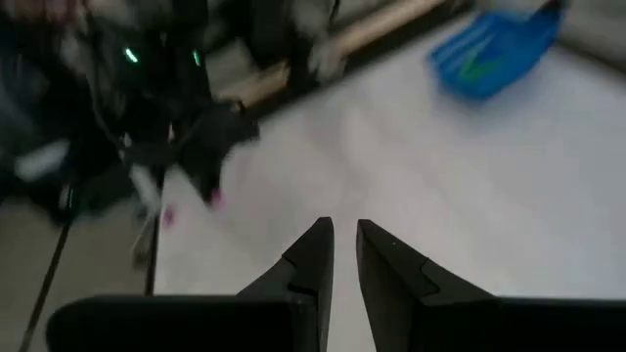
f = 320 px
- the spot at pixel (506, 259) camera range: 12.4 inches.
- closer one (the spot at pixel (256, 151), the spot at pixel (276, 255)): The spot at pixel (276, 255).
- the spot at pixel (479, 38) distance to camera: 20.1 inches.
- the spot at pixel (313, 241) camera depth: 3.3 inches.
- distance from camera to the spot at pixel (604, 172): 13.0 inches.
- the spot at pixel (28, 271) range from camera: 73.6 inches.
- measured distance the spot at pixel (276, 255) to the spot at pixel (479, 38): 18.5 inches.
